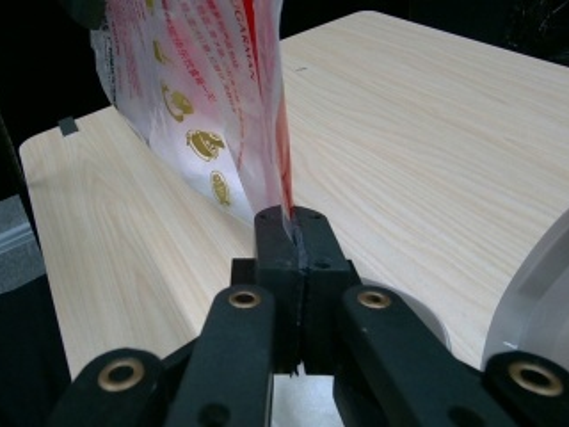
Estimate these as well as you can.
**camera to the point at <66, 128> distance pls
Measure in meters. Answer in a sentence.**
From the viewpoint of this photo, the point at <66, 128> is 0.48 meters away.

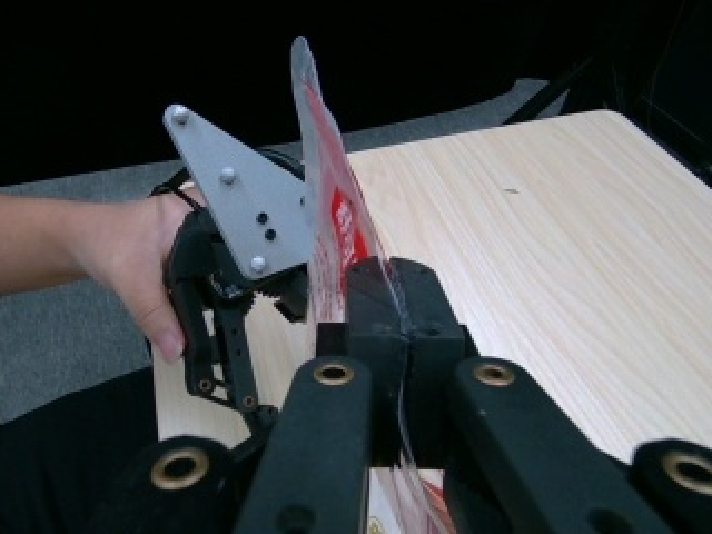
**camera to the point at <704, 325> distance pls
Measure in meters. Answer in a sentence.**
From the viewpoint of this photo, the point at <704, 325> is 0.42 meters away.

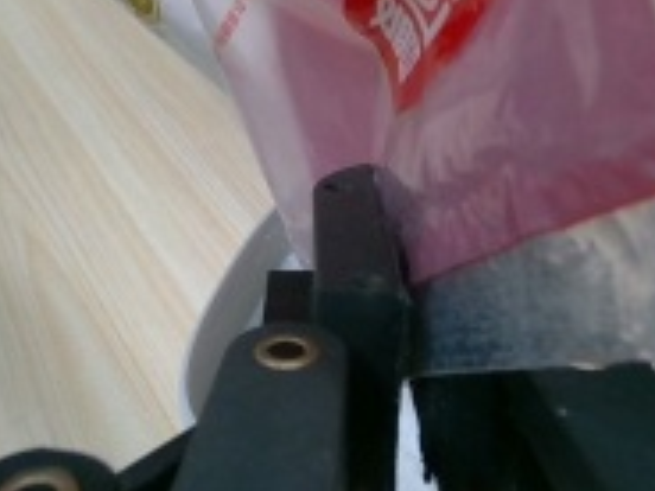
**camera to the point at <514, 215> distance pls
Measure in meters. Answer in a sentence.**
From the viewpoint of this photo, the point at <514, 215> is 0.07 meters away.

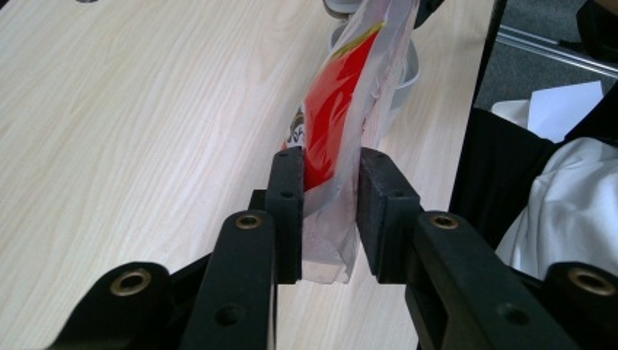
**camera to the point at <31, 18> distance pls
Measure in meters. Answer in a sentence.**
From the viewpoint of this photo, the point at <31, 18> is 0.40 meters away.

